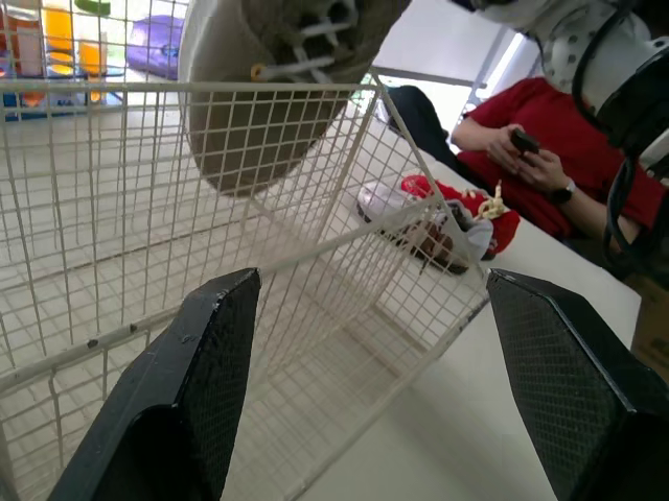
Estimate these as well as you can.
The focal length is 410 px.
If you measured straight from the point at (284, 446) to the point at (479, 236) with a ruler, what would you get? Round it. Say it as you would aloud.

thirty-two centimetres

So how far away from us is the point at (284, 446) in this picture? Round it. Say it as you would aloud.

twenty-five centimetres

How far would I have to move to get from the point at (268, 453) to the point at (560, 390) in a straight line? Round it. Say it as you would aloud.

twenty-one centimetres

How far does the camera sit from the point at (271, 438)? Round it. Say it as you would aloud.

twenty-five centimetres

Is the point at (304, 378) in front of the point at (560, 390), as seen from the camera? Return a boolean.

false

Which of the point at (401, 439) and the point at (479, 236) is the camera farther from?

the point at (479, 236)

